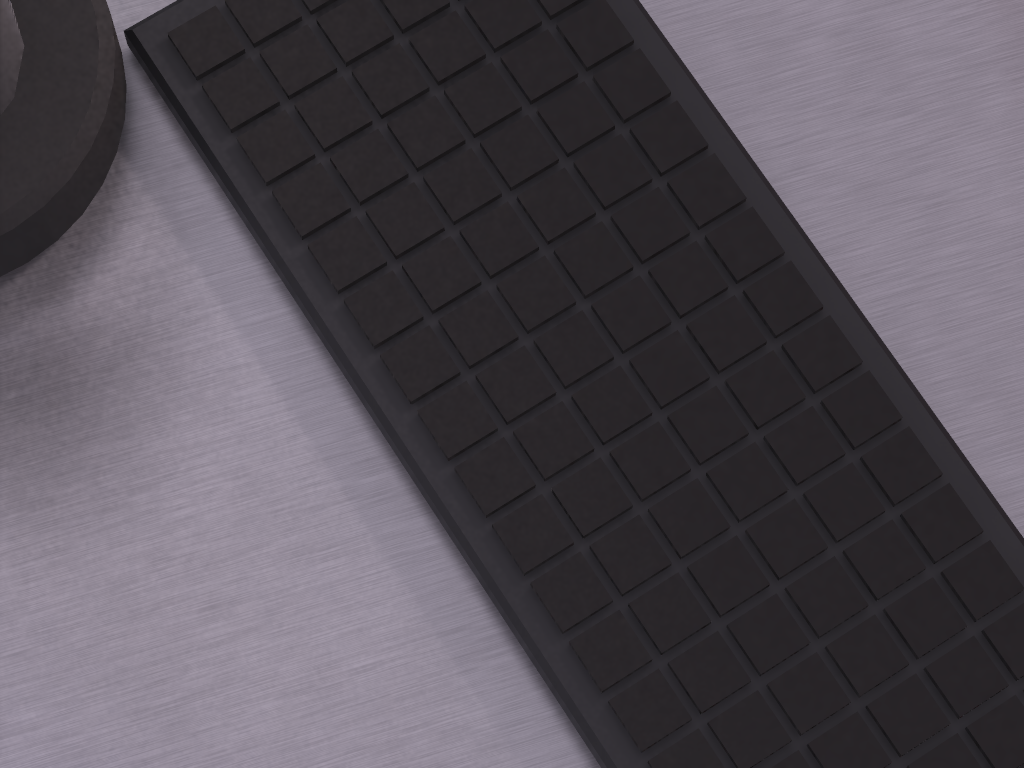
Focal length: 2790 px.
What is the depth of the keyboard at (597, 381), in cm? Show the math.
Real size ~ 13.0 cm
Edges: (424, 496), (811, 242)
Size in the image = sqrt((811 - 424)**2 + (496 - 242)**2) = 463 px
Distance from the camera = focal length * real size / size in the image = 2790 * 13.0 / 463 = 78.3 cm
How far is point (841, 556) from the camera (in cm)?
75.4
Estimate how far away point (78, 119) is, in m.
0.766
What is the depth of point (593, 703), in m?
0.741
